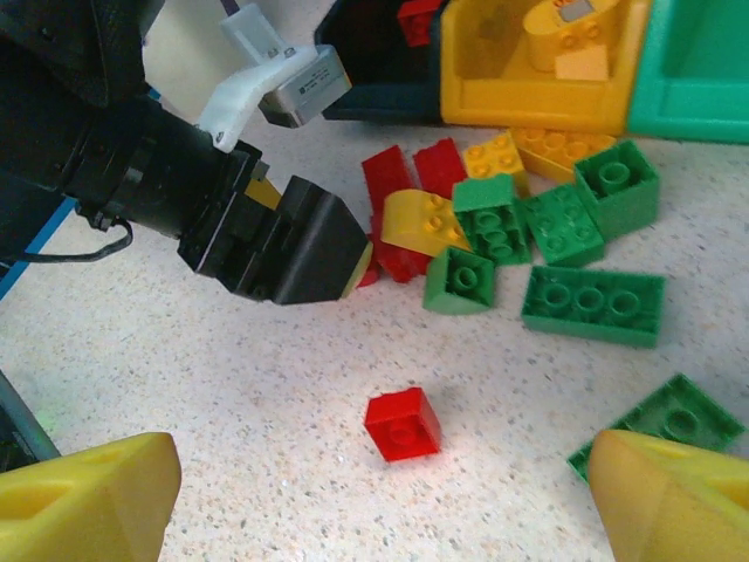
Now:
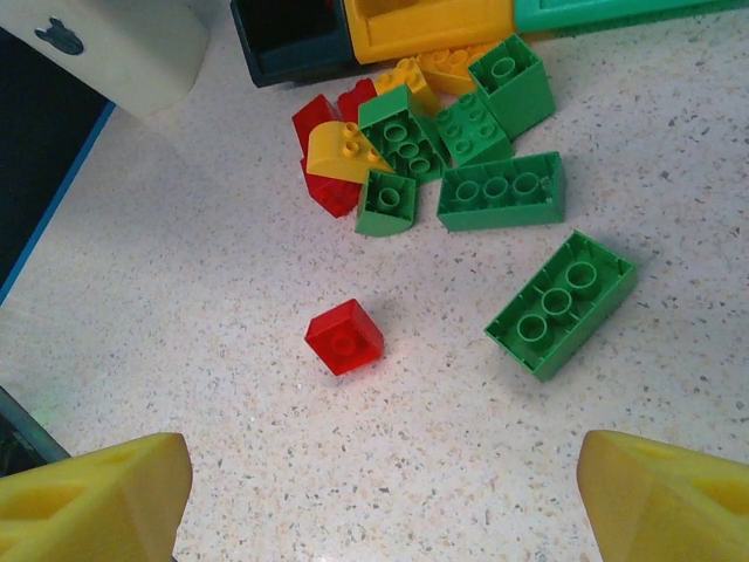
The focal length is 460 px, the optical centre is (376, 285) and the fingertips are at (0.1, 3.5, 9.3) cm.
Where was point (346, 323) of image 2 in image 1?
[412, 418]
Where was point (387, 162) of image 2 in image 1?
[469, 241]
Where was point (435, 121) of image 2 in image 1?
[525, 207]
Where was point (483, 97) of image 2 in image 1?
[583, 196]
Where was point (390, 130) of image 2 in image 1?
[484, 217]
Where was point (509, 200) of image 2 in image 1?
[602, 316]
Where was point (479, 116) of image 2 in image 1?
[575, 214]
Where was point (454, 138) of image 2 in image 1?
[545, 232]
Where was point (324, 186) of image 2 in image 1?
[396, 253]
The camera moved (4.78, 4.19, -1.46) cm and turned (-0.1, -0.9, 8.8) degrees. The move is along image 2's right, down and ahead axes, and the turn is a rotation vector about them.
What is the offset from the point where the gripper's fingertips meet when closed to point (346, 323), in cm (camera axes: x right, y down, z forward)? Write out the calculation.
Match in image 1: (412, 418)
Lens distortion: small
Corrected for the turn = (412, 418) rotated by (0.1, 0.9, -8.8) degrees = (439, 410)
Shift in x = 439 − 346 = 93 px
Pixels from centre = 439 − 376 = 63 px
Depth = (focal length × move right − pixels from centre × move ahead) / shift = (460 × 4.78 − 63 × (-1.46)) / 93 = (2198.8 − (-91.98)) / 93 = 2290.78 / 93 = 24.6 cm
Right of the camera = (x − centre x) × depth / focal length = (346 − 376) × 24.6 / 460 = -1.6 cm
Down from the camera = (y − centre y) × depth / focal length = (323 − 285) × 24.6 / 460 = 2.0 cm
Offset = (right, down, depth) − fingertips = (-1.6, 2.0, 24.6) − (0.1, 3.5, 9.3) = (-1.7, -1.5, 15.3) cm
Between the fingers? no
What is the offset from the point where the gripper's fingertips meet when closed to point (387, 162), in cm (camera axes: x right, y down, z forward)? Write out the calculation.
Match in image 1: (469, 241)
Lens distortion: small
Corrected for the turn = (469, 241) rotated by (0.1, 0.9, -8.8) degrees = (469, 226)
Shift in x = 469 − 387 = 82 px
Pixels from centre = 469 − 376 = 93 px
Depth = (focal length × move right − pixels from centre × move ahead) / shift = (460 × 4.78 − 93 × (-1.46)) / 82 = (2198.8 − (-135.78)) / 82 = 2334.58 / 82 = 28.5 cm
Right of the camera = (x − centre x) × depth / focal length = (387 − 376) × 28.5 / 460 = 0.7 cm
Down from the camera = (y − centre y) × depth / focal length = (162 − 285) × 28.5 / 460 = -7.6 cm
Offset = (right, down, depth) − fingertips = (0.7, -7.6, 28.5) − (0.1, 3.5, 9.3) = (0.6, -11.1, 19.2) cm
Between the fingers? no
